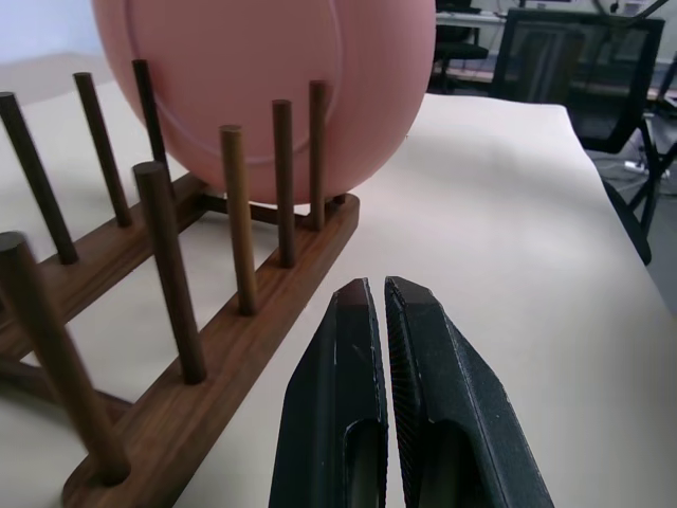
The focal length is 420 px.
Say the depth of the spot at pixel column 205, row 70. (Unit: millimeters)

213

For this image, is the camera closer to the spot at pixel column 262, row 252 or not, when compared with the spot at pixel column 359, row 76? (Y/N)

N

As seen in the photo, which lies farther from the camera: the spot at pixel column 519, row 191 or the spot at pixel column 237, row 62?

spot at pixel column 519, row 191

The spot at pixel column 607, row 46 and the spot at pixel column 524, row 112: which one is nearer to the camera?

spot at pixel column 524, row 112

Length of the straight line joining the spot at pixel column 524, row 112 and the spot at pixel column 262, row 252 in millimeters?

435

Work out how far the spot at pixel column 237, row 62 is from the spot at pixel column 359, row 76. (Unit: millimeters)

62

